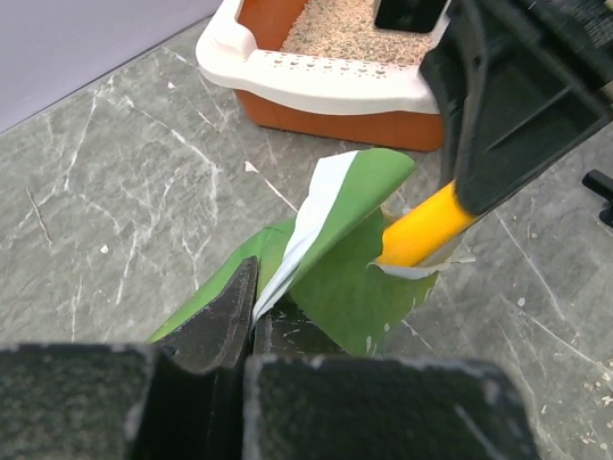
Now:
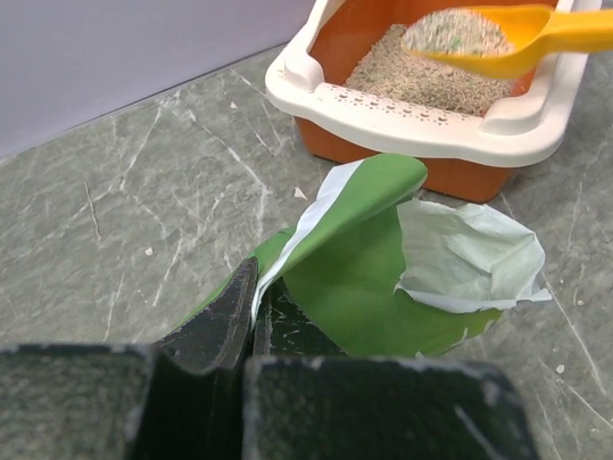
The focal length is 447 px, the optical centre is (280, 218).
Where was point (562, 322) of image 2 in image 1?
[519, 257]
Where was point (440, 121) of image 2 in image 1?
[378, 74]
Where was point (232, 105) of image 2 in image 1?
[170, 85]
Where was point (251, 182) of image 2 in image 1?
[200, 163]
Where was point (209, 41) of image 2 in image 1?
[136, 20]
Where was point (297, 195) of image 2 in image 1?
[248, 169]
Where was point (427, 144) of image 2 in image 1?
[369, 100]
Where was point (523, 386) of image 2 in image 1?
[489, 325]
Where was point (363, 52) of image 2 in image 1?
[297, 13]
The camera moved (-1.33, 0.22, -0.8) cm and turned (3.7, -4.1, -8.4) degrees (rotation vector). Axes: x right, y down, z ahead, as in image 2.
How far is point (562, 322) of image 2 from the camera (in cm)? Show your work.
Same point in image 1: (519, 257)
Lens distortion: small
Without the rotation = (519, 257) rotated by (-3.7, 4.1, 8.4) degrees = (554, 327)
Shift in x = 554 - 562 = -8 px, too small to triangulate
Depth ≈ 37.5 cm
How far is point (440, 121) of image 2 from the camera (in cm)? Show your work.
Same point in image 1: (378, 74)
Lens distortion: small
Without the rotation = (378, 74) rotated by (-3.7, 4.1, 8.4) degrees = (428, 121)
Shift in x = 428 - 440 = -12 px
Pixels from centre = 428 - 280 = 148 px
Depth = (focal length × move right - pixels from centre × move ahead) / shift = (447 × (-1.33) - 148 × (-0.8)) / (-12) = (-594.51 - (-118.4)) / (-12) = -476.11 / (-12) = 39.7 cm
